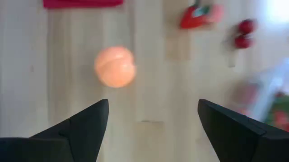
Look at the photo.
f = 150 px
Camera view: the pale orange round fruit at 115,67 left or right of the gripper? left
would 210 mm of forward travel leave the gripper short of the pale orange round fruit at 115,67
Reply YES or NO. NO
